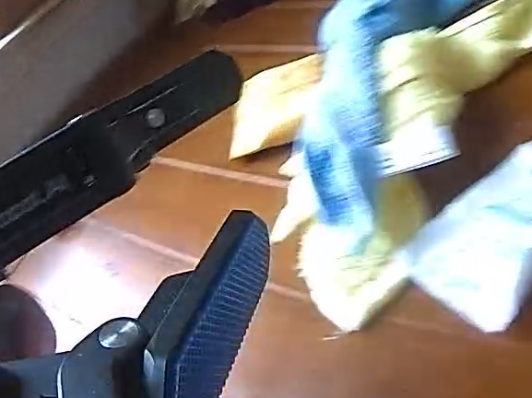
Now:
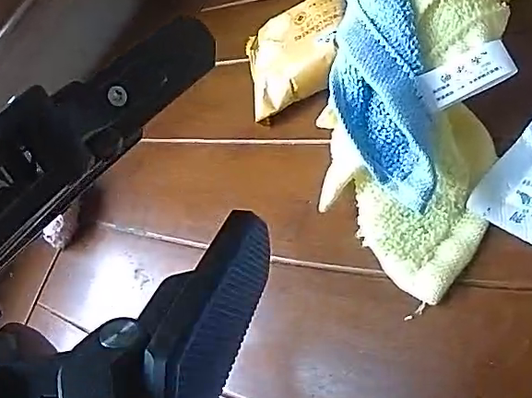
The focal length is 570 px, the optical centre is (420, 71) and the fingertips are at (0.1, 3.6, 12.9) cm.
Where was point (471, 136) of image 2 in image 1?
[407, 202]
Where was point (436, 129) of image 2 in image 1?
[380, 191]
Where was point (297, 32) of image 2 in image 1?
[282, 88]
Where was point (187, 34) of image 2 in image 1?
[218, 69]
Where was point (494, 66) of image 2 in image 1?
[439, 147]
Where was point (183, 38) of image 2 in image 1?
[214, 72]
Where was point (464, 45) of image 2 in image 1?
[417, 125]
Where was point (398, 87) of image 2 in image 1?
[357, 150]
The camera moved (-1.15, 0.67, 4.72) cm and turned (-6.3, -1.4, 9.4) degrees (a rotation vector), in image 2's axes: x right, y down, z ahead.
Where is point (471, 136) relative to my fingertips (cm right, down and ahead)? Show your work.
Match in image 1: (407, 202)
Lens distortion: small
With the camera's turn undone = (407, 202) rotated by (6.3, 1.4, -9.4) degrees = (437, 137)
Shift in x = 437 - 471 = -34 px
Pixels from centre = 437 - 420 = 17 px
Depth = (focal length * move right - pixels from centre * move ahead) / shift = (570 * (-1.15) - 17 * 4.72) / (-34) = (-655.5 - 80.24) / (-34) = -735.74 / (-34) = 21.6 cm
Right of the camera = (x - centre x) * depth / focal length = (471 - 420) * 21.6 / 570 = 1.9 cm
Down from the camera = (y - centre y) * depth / focal length = (136 - 71) * 21.6 / 570 = 2.5 cm
Offset = (right, down, depth) - fingertips = (1.9, 2.5, 21.6) - (0.1, 3.6, 12.9) = (1.8, -1.1, 8.7) cm
Between the fingers? no
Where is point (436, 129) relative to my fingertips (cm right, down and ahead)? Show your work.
Match in image 1: (380, 191)
Lens distortion: small
With the camera's turn undone = (380, 191) rotated by (6.3, 1.4, -9.4) degrees = (409, 131)
Shift in x = 409 - 436 = -27 px
Pixels from centre = 409 - 420 = -11 px
Depth = (focal length * move right - pixels from centre * move ahead) / shift = (570 * (-1.15) - (-11) * 4.72) / (-27) = (-655.5 - (-51.92)) / (-27) = -603.58 / (-27) = 22.4 cm
Right of the camera = (x - centre x) * depth / focal length = (436 - 420) * 22.4 / 570 = 0.6 cm
Down from the camera = (y - centre y) * depth / focal length = (129 - 71) * 22.4 / 570 = 2.3 cm
Offset = (right, down, depth) - fingertips = (0.6, 2.3, 22.4) - (0.1, 3.6, 12.9) = (0.5, -1.3, 9.5) cm
Between the fingers? no
